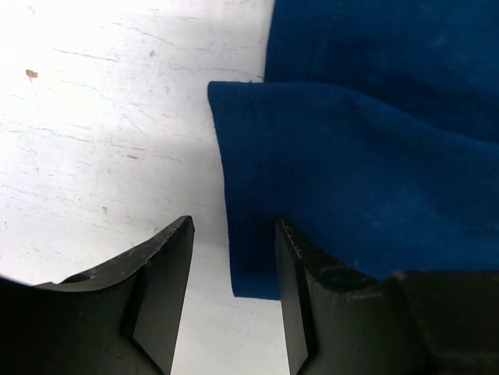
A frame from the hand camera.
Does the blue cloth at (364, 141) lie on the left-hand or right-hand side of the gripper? Right
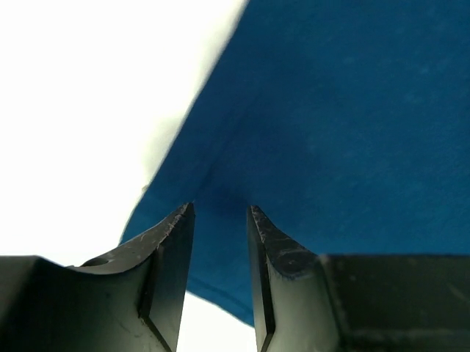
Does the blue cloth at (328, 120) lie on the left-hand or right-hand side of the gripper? Right
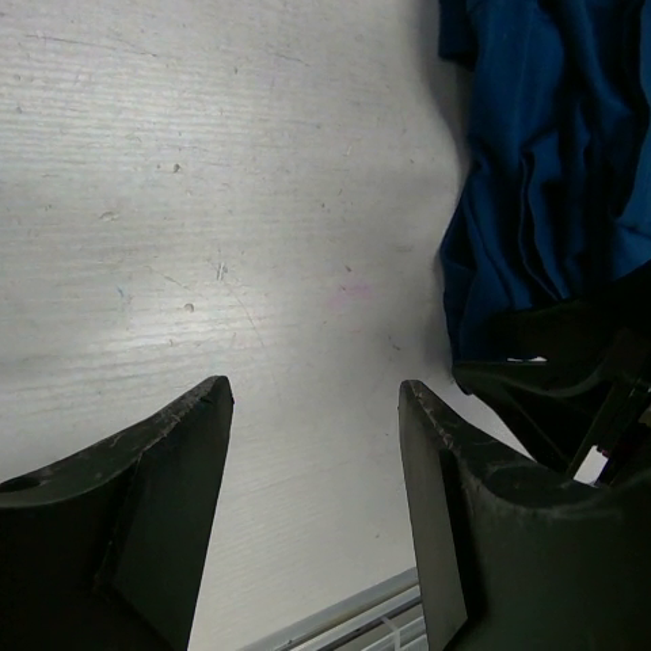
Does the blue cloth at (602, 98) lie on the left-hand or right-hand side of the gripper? Right
